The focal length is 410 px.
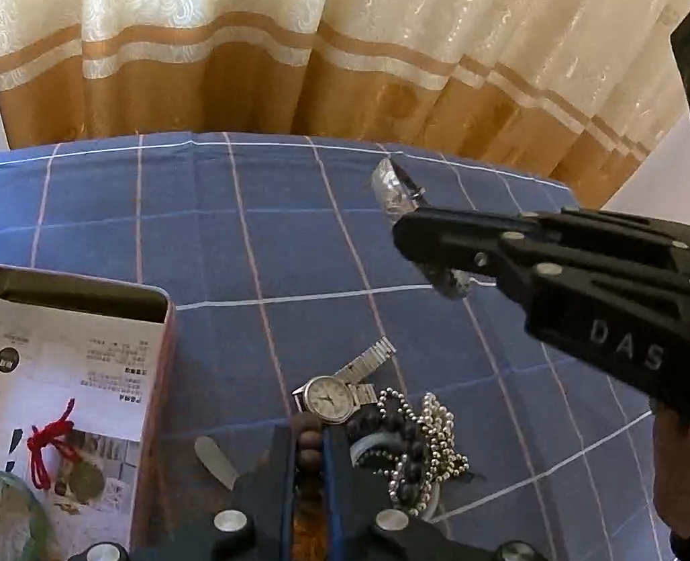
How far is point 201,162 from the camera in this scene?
362 millimetres

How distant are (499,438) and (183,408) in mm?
238

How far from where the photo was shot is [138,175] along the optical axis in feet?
1.087

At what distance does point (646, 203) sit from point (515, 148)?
79.7cm

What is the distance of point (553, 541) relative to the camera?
0.254 m

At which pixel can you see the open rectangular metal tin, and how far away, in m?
(160, 354), 0.207 m

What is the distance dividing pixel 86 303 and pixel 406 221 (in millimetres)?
216

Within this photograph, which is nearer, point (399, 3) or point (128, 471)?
point (128, 471)

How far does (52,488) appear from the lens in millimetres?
176

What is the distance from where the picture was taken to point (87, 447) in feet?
0.653

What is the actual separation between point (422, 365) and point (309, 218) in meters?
0.161

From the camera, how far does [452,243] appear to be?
0.450 ft

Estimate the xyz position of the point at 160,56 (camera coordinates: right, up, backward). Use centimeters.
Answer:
(-28.2, 37.2, -54.9)

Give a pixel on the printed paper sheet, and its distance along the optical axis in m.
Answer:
(80, 371), 0.224 m

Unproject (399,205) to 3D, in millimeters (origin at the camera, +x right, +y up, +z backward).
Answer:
(22, 30, -161)

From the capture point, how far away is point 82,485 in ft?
0.606

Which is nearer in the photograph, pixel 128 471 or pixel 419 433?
pixel 128 471

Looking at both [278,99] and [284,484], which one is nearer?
[284,484]

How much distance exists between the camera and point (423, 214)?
149 millimetres
